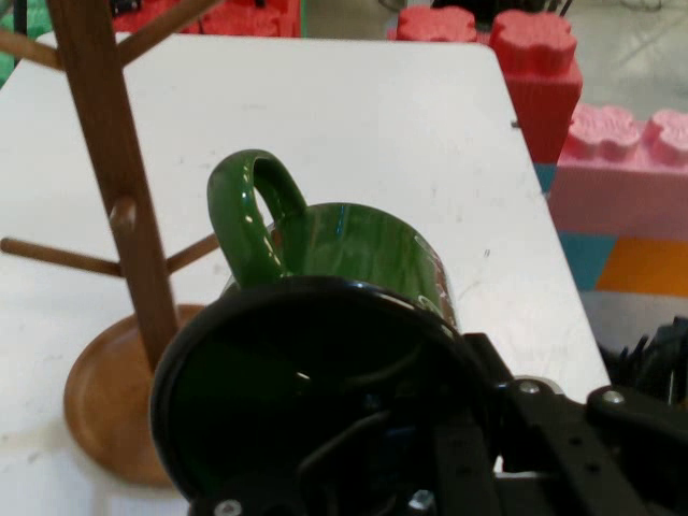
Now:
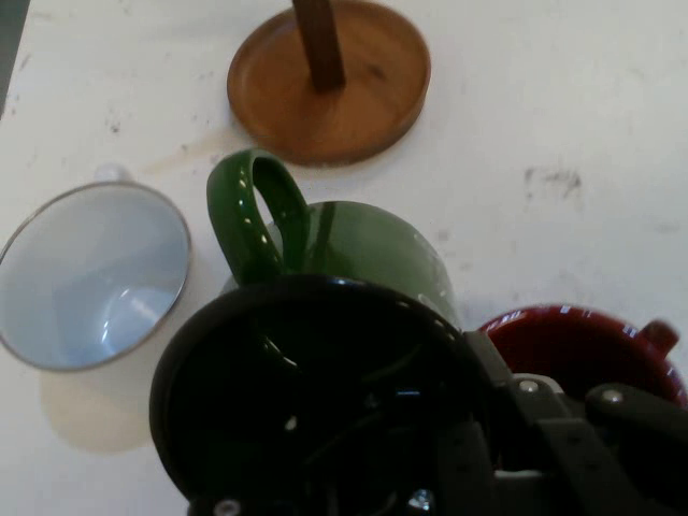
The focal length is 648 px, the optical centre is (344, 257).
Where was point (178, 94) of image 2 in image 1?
[18, 374]
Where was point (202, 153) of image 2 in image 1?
[21, 449]
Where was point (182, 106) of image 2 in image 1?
[17, 390]
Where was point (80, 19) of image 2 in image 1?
out of view
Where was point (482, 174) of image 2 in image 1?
out of view
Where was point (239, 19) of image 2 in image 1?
[107, 303]
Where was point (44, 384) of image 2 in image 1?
out of view
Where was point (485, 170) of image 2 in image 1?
out of view
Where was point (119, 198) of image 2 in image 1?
out of view
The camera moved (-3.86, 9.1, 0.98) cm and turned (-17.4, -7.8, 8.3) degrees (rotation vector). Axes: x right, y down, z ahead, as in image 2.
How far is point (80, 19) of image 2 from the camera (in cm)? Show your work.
Match in image 1: out of view, so can't triangulate
Estimated depth ~ 57.7 cm
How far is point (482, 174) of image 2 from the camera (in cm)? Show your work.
Match in image 1: out of view, so can't triangulate
Estimated depth ~ 43.4 cm
